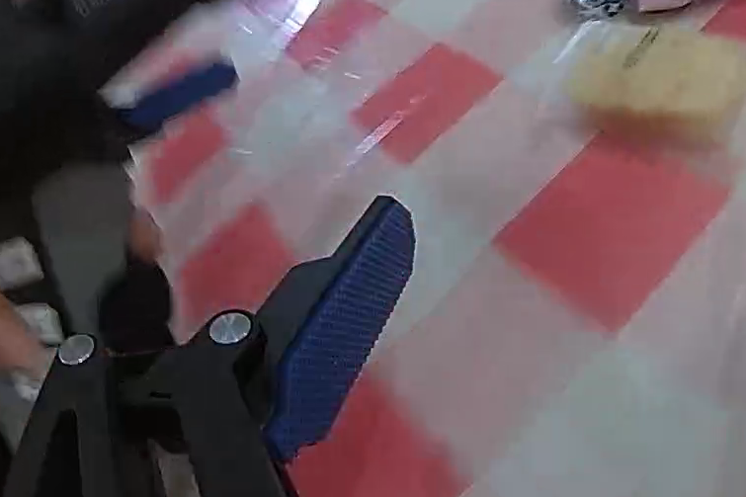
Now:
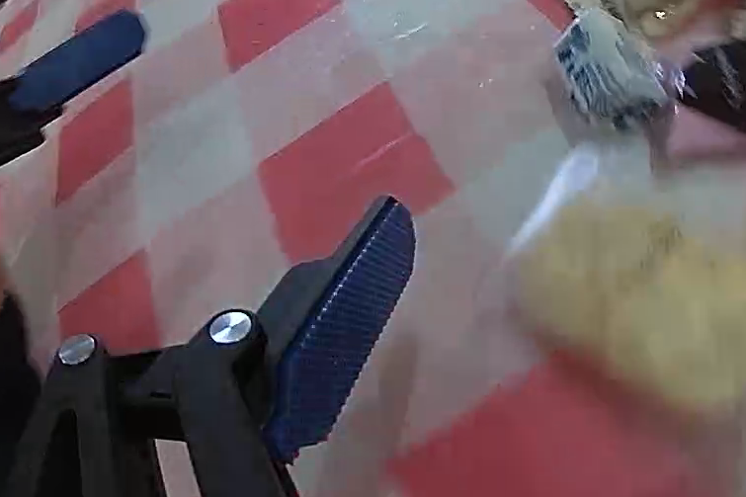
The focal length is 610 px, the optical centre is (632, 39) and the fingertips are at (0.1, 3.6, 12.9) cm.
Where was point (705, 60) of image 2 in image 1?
out of view
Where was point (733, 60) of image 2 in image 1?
out of view
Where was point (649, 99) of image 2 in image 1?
out of view
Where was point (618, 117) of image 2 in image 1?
[605, 3]
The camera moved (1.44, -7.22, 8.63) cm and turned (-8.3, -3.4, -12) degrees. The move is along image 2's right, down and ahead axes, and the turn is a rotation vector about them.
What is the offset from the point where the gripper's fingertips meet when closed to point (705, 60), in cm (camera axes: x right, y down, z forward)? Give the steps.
In image 1: out of view, so can't triangulate
Depth by eye ~ 16.3 cm
Right of the camera = (x - centre x) * depth / focal length = (705 - 632) * 16.3 / 610 = 2.0 cm
Down from the camera = (y - centre y) * depth / focal length = (60 - 39) * 16.3 / 610 = 0.6 cm
Offset = (right, down, depth) - fingertips = (2.0, 0.6, 16.3) - (0.1, 3.6, 12.9) = (1.9, -3.0, 3.4) cm
If I closed now, would that point be between the fingertips? no
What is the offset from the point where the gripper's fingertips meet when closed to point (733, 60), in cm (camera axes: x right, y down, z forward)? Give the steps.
In image 1: out of view, so can't triangulate
Depth by eye ~ 15.8 cm
Right of the camera = (x - centre x) * depth / focal length = (733 - 632) * 15.8 / 610 = 2.6 cm
Down from the camera = (y - centre y) * depth / focal length = (60 - 39) * 15.8 / 610 = 0.5 cm
Offset = (right, down, depth) - fingertips = (2.6, 0.5, 15.8) - (0.1, 3.6, 12.9) = (2.5, -3.1, 2.9) cm
If I closed now, would that point be between the fingertips? no
